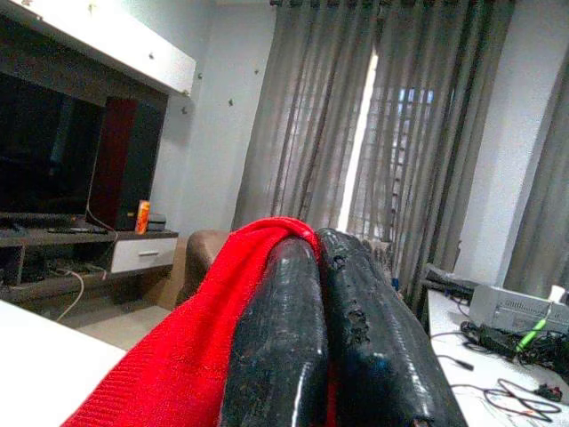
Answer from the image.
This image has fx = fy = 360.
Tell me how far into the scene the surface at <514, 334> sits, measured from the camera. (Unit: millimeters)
1233
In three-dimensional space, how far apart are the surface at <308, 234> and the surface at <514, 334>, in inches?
57.1
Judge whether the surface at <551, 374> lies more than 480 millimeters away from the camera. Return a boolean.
True
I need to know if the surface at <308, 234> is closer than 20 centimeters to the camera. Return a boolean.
True
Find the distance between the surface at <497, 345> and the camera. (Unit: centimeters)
110.7
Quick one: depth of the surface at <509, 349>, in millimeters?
1088
